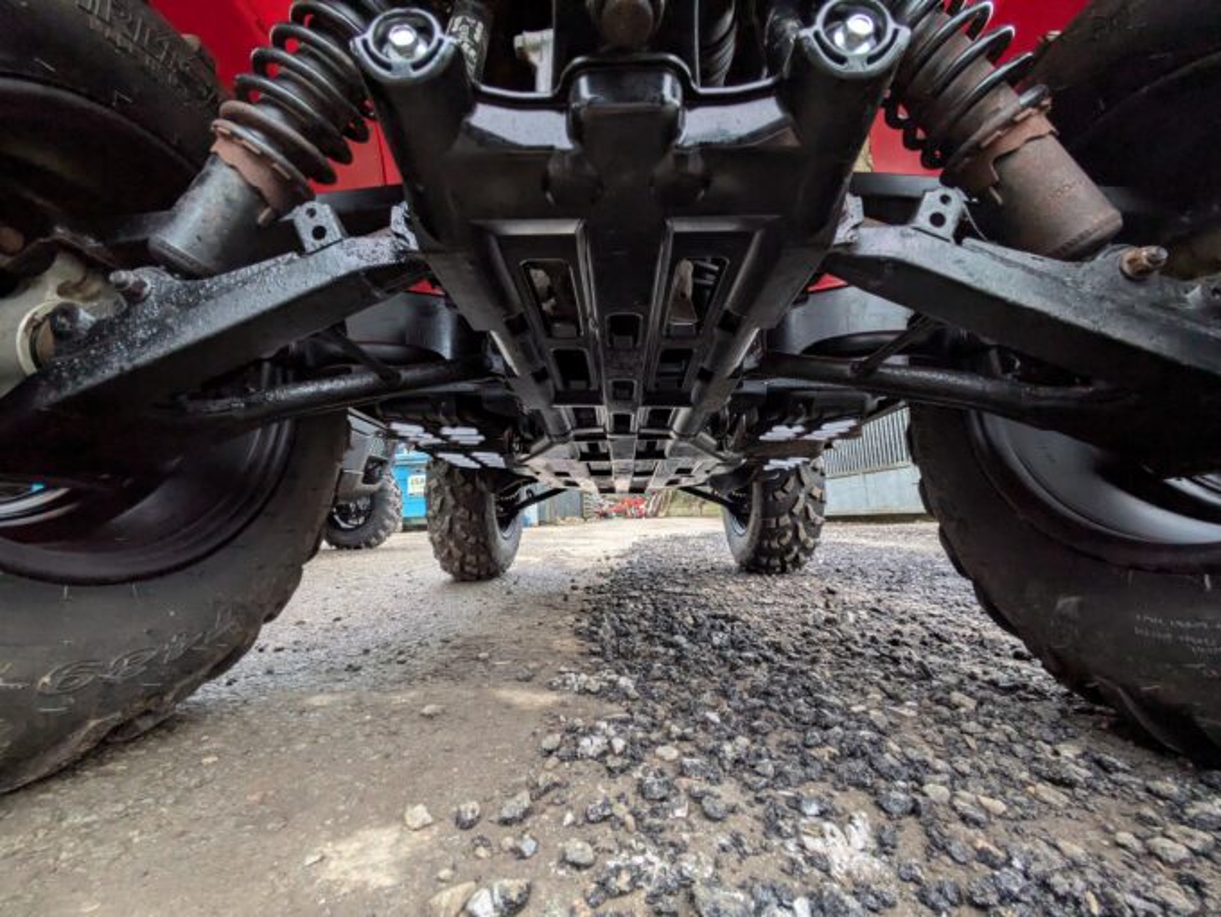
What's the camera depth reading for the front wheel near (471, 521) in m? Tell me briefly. Seen from the camera, the front wheel near (471, 521) lies at a depth of 2.97 m.
